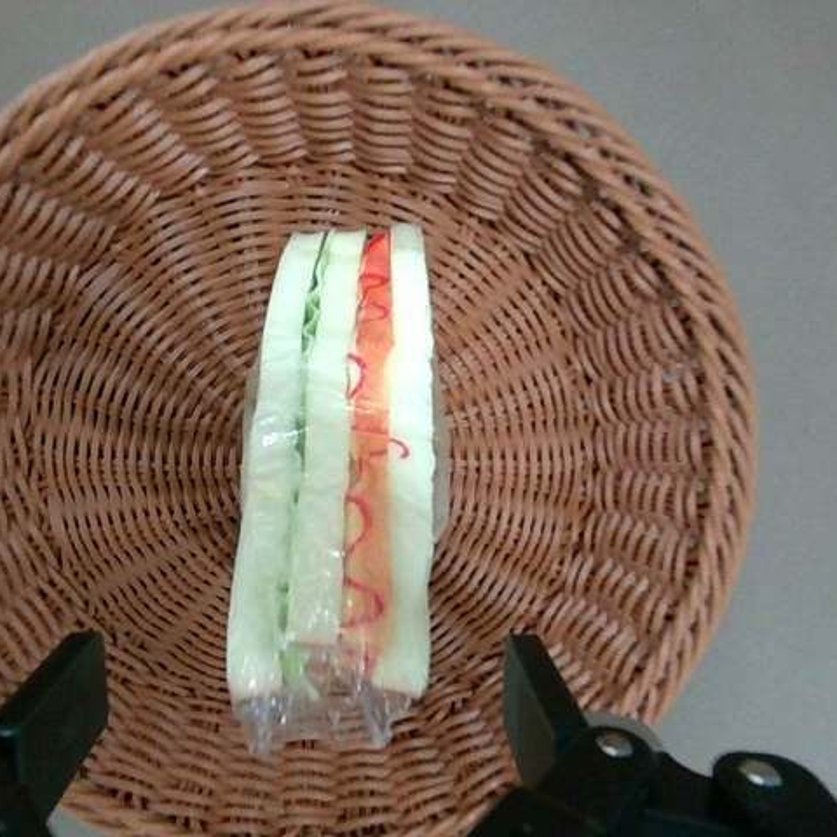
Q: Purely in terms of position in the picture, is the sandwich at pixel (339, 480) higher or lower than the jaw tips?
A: higher
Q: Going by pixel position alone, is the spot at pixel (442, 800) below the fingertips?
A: yes
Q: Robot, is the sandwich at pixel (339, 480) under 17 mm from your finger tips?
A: no
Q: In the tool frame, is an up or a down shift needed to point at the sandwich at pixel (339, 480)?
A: up
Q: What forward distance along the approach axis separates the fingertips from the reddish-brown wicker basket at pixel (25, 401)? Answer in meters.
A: 0.102 m
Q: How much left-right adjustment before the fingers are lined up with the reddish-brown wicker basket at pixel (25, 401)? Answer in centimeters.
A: left 11.5 cm
